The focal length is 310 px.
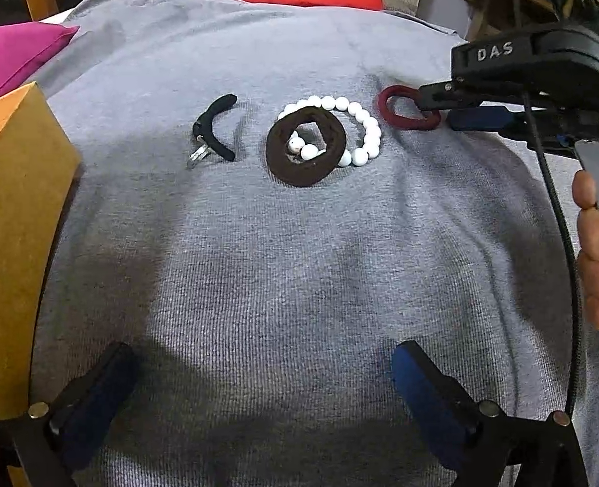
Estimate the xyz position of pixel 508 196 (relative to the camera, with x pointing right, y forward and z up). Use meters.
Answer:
(0.135, 0.161, 0.031)

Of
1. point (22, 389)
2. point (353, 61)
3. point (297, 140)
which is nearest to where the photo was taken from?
point (22, 389)

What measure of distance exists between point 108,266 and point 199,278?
1.81 inches

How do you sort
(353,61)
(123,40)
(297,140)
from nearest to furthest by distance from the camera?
(297,140) < (353,61) < (123,40)

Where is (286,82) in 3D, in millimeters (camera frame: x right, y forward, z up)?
(-7, 216, 126)

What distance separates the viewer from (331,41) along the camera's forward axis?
295 mm

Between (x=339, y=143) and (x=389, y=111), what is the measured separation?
0.204 feet

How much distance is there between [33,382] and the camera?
0.08m

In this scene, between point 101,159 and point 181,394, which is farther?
point 101,159

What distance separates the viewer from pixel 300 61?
24.5cm

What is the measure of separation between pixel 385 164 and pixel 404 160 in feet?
0.05

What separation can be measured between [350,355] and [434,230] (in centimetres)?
7.5

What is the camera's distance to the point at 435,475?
0.264ft

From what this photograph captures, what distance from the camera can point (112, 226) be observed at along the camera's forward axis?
13.4cm

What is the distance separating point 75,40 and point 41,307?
39.7 centimetres

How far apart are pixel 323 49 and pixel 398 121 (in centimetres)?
15.2

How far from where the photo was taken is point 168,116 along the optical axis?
191 millimetres

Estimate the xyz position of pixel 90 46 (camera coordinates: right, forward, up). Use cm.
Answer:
(-27.3, 27.9, 28.0)

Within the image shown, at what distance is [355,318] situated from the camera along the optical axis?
0.11 m

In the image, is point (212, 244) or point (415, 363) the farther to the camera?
point (212, 244)

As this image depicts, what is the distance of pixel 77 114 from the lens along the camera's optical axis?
200mm

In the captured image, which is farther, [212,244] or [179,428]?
[212,244]

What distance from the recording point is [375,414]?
0.308 ft
